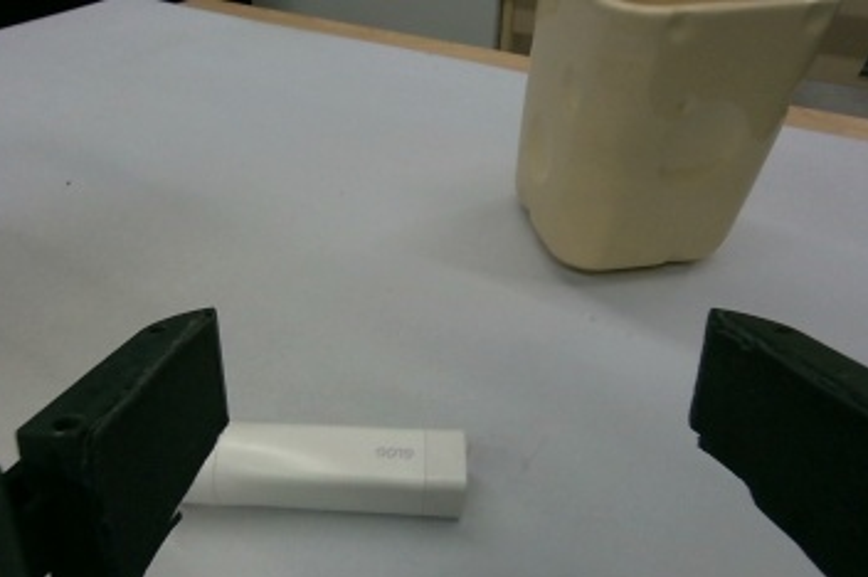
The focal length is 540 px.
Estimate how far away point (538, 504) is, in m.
0.16
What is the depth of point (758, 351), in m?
0.08
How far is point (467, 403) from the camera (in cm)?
18.8
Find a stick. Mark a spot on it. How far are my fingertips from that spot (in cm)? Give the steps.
Where the fingertips would meet: at (450, 326), depth ≈ 11.2 cm
Stick: at (336, 472), depth ≈ 14.6 cm
Ahead = object depth - fingertip depth = 14.6 - 11.2 = 3.4 cm
Right of the fingertips ≈ -2.8 cm
Down from the fingertips ≈ 4.2 cm
Straight-line distance = √(ahead² + right² + down²) = √(3.4² + (-2.8)² + 4.2²) = 6.1 cm
